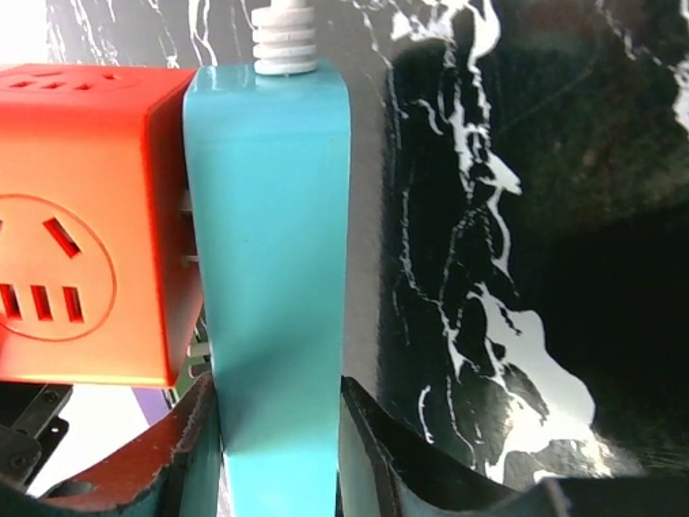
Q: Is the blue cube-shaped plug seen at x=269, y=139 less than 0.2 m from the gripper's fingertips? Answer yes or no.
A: Yes.
